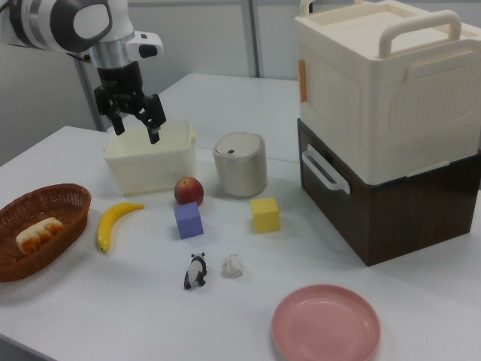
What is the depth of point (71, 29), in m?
0.676
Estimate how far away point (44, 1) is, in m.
0.668
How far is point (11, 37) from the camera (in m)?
0.722
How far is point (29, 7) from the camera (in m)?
0.679
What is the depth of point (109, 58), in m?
0.788
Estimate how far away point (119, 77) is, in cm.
81.8
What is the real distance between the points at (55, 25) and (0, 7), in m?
0.111
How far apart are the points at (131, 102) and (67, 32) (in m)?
0.209
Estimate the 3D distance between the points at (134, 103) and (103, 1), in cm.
20.3
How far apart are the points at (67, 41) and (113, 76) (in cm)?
13.6
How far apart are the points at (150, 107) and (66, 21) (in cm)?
22.1
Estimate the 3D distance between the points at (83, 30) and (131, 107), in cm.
19.9
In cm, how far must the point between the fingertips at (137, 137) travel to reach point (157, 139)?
5.7
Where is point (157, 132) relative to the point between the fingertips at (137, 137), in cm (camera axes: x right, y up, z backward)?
4.7, 0.5, 3.8
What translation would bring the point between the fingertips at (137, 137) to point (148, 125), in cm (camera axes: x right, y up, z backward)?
3.3, 1.6, 5.7
